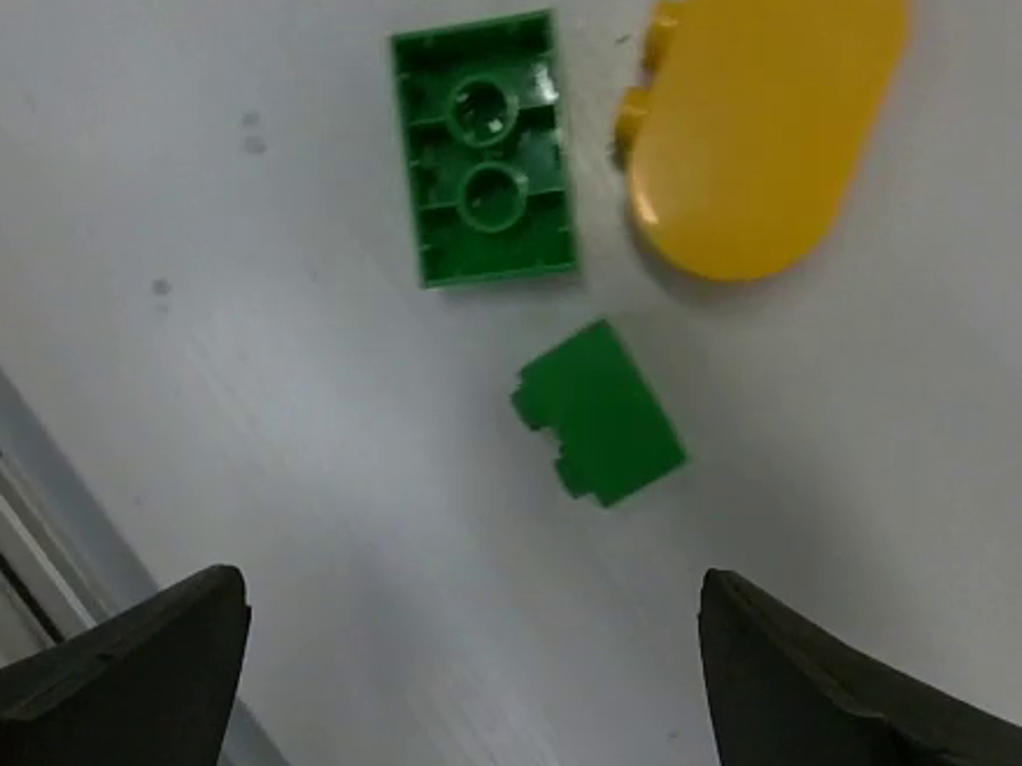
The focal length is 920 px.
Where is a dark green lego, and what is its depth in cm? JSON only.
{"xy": [476, 82], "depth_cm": 17.0}
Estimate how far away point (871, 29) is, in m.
0.15
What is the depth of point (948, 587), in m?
0.20
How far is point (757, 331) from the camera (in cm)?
19.5
